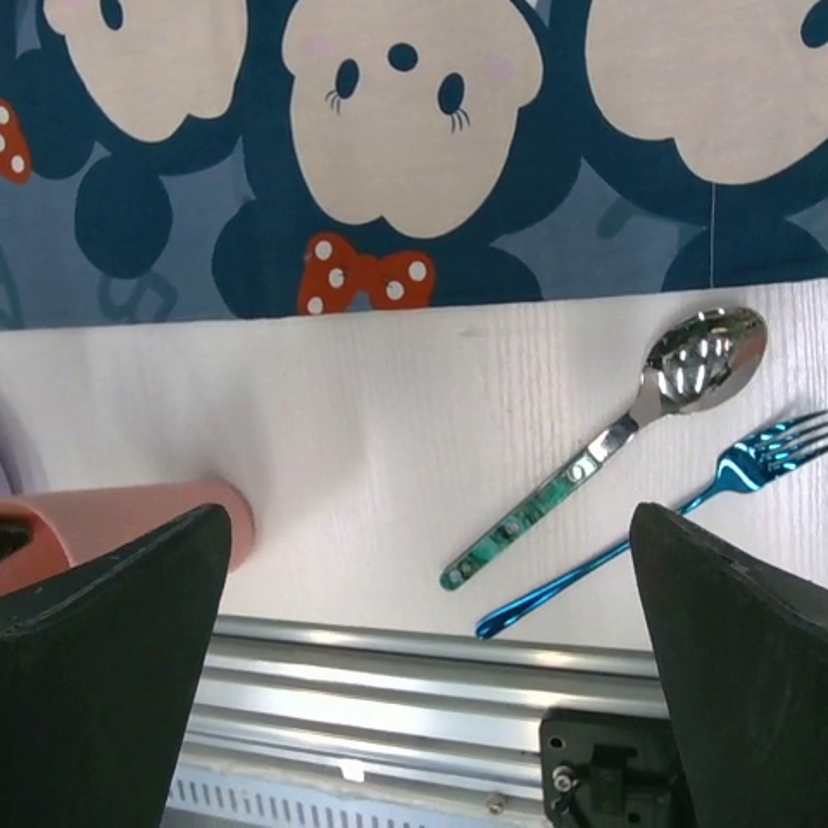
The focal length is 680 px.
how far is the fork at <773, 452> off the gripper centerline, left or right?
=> 15.6 centimeters right
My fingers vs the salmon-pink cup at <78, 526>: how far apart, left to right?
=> 16.6 centimeters left
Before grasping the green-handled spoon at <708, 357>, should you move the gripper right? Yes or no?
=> Yes
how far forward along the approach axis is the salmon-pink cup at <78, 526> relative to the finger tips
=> 8.2 centimeters
